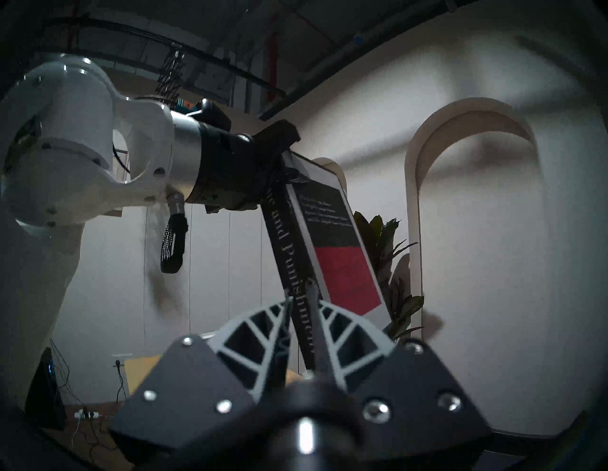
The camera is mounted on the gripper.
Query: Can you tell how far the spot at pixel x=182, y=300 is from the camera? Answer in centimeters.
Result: 206.2 centimeters
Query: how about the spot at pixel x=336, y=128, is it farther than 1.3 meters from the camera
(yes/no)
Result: yes
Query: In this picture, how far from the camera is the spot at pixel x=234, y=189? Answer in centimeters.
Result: 22.1 centimeters
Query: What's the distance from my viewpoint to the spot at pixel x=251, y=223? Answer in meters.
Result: 2.641 meters
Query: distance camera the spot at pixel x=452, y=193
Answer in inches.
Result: 57.4 inches
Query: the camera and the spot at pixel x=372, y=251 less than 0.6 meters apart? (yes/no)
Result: no
